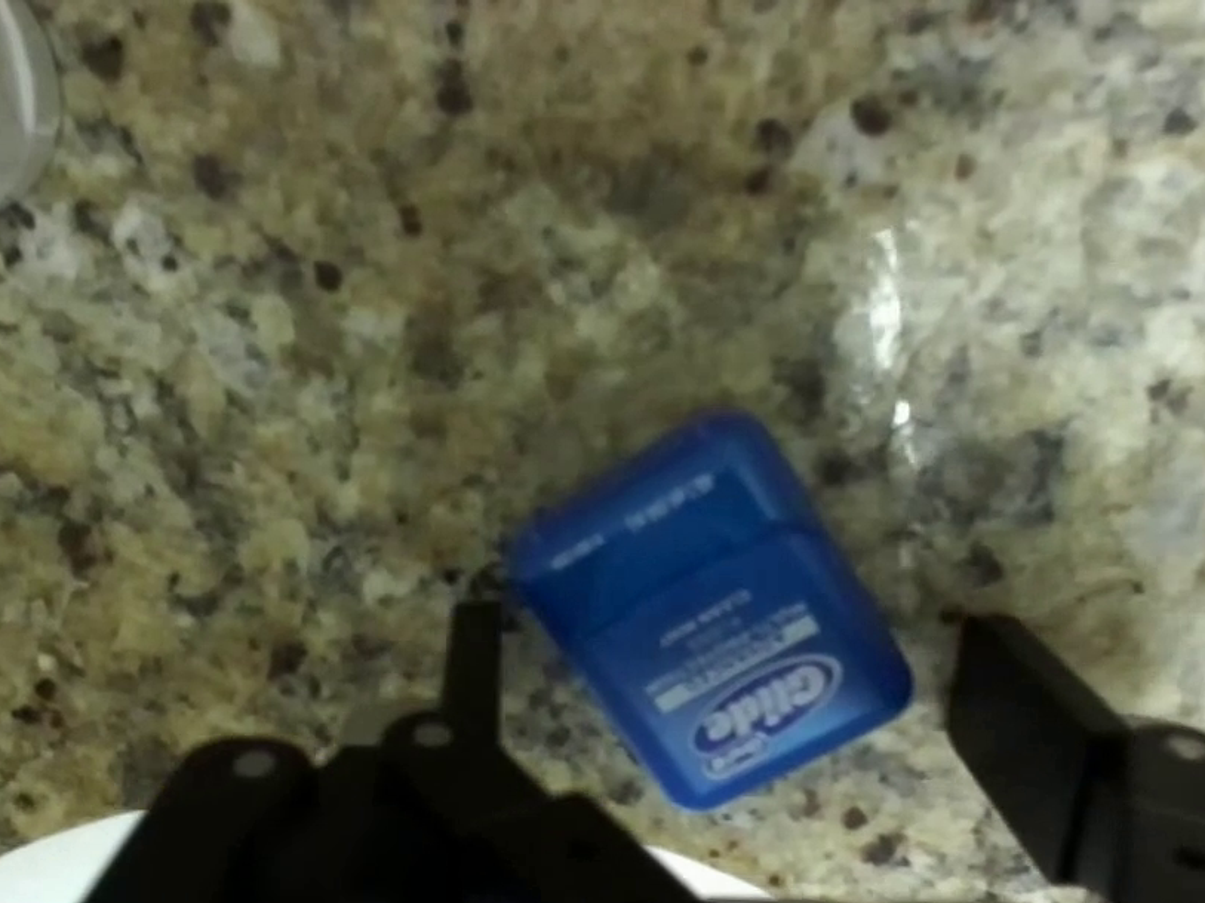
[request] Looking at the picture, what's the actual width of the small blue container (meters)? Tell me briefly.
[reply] Maybe 0.038 m.
